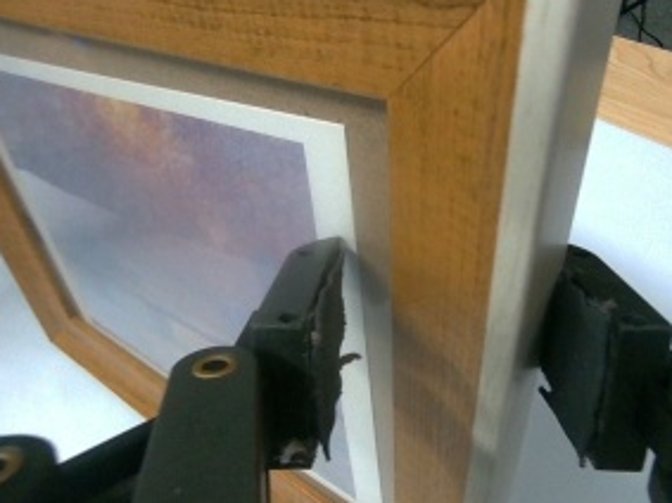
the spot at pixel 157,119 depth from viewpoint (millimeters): 119
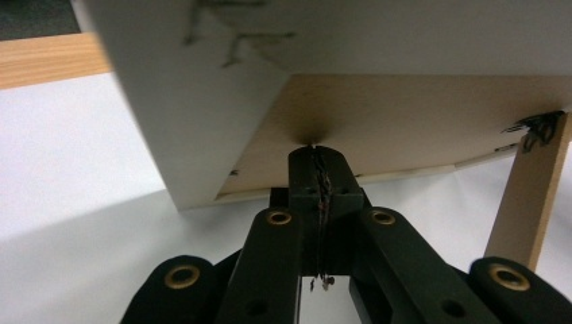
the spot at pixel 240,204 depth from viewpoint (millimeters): 212
